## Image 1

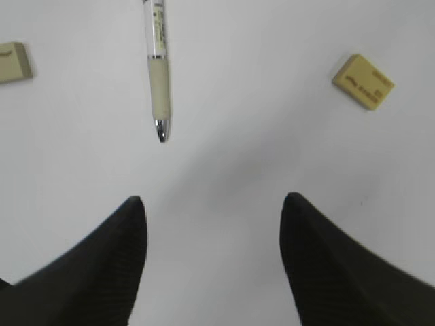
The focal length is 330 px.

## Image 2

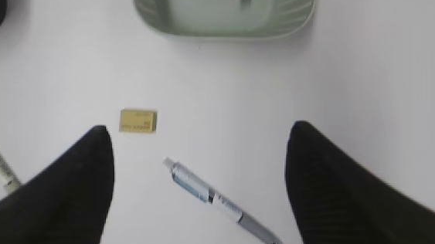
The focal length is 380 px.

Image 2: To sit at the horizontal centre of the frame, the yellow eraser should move right.
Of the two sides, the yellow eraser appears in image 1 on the right.
